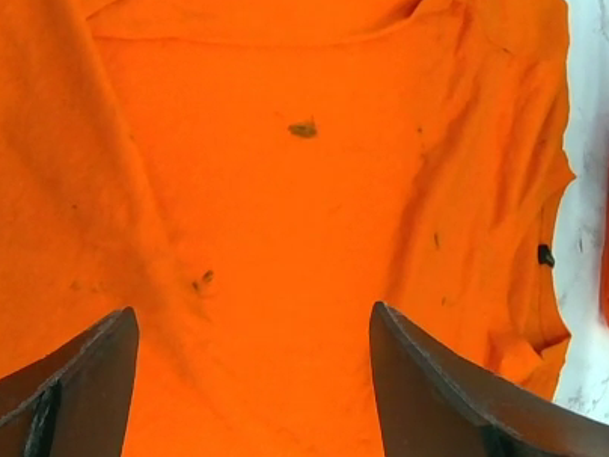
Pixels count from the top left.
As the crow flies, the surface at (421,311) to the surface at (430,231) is 58mm.
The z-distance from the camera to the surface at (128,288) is 302mm.
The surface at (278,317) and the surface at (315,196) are 81mm apart.
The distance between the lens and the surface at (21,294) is 271mm.
